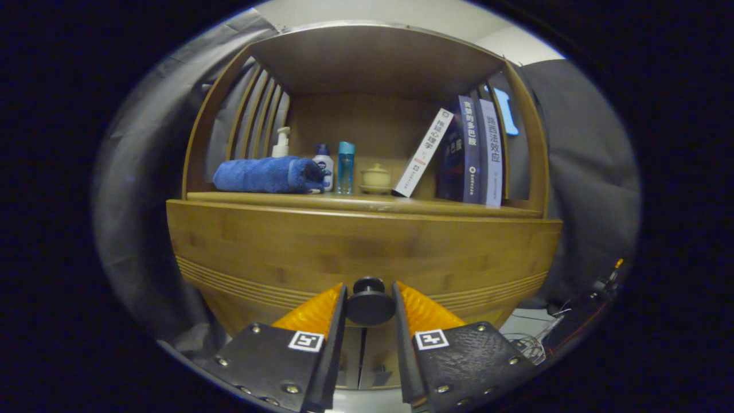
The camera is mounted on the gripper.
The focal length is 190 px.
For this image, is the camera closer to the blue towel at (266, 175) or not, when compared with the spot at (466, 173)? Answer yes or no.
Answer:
Yes
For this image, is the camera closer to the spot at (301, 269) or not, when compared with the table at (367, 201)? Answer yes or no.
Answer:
Yes
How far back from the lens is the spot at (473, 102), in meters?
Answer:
0.285 meters
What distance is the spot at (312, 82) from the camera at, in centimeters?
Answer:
38.5 centimeters
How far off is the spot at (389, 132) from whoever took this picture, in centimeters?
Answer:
50.4 centimeters
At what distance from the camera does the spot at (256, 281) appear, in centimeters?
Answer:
14.4 centimeters
